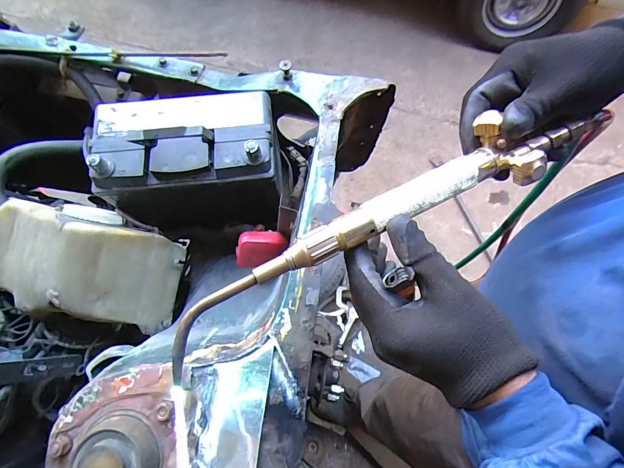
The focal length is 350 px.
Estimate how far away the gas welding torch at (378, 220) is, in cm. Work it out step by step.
Opposite edges: (172, 360), (591, 117)
True span ≈ 37.2 cm
Span in pixels = sqrt((591 - 172)^2 + (360 - 117)^2) = 484 px
Depth = focal length * true span / span in pixels = 350 * 37.2 / 484 = 26.9 cm
